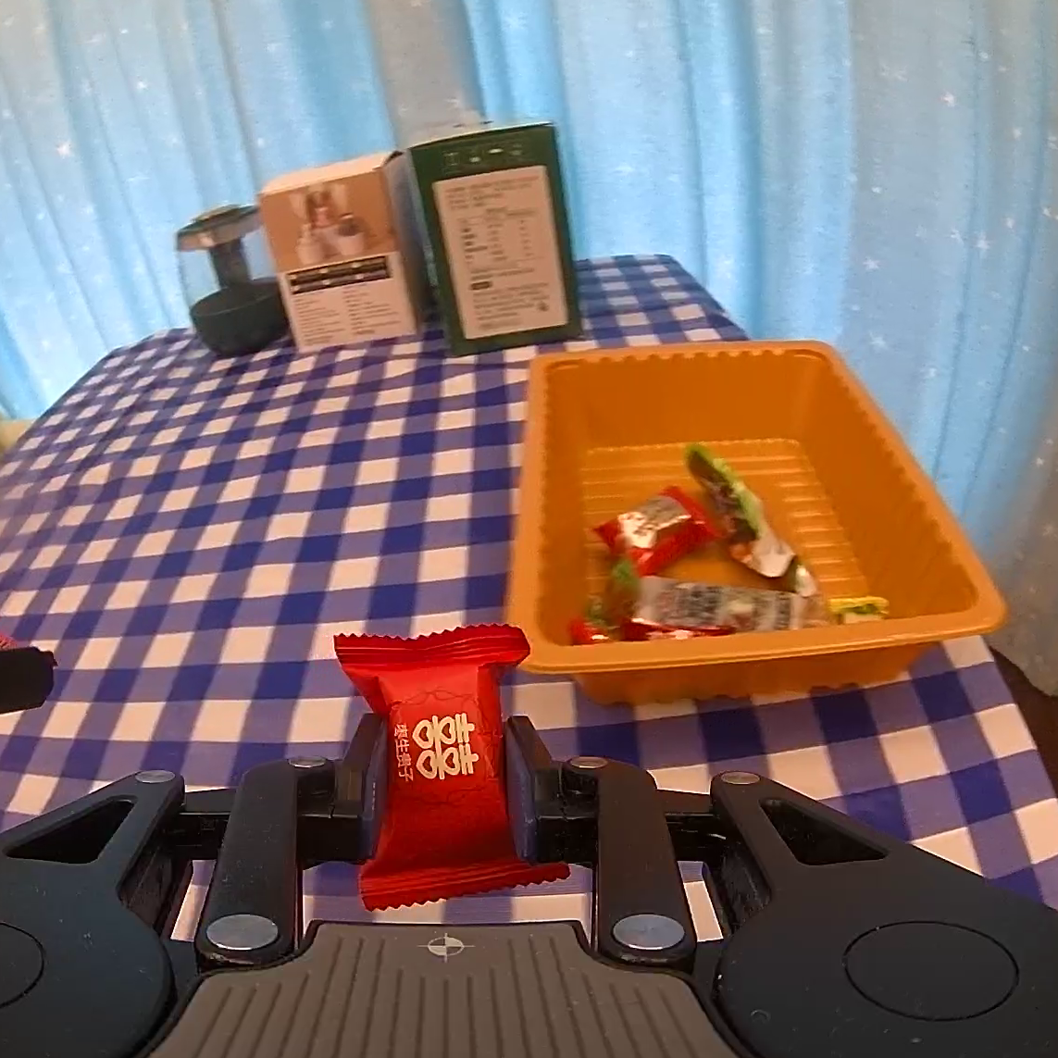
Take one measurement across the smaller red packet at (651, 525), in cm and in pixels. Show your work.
Actual size ≈ 3.5 cm
Edges: (640, 505), (671, 561)
Apparent size = √((671 - 640)² + (561 - 505)²) = 64 px
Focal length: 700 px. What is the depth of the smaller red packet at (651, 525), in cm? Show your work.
Depth = focal length × actual size / apparent size = 700 × 3.5 / 64 = 38.3 cm
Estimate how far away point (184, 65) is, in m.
0.778
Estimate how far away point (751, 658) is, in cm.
24.2
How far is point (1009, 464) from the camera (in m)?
0.847
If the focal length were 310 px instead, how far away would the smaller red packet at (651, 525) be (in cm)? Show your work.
Depth = focal length × actual size / apparent size = 310 × 3.5 / 64 = 17.0 cm
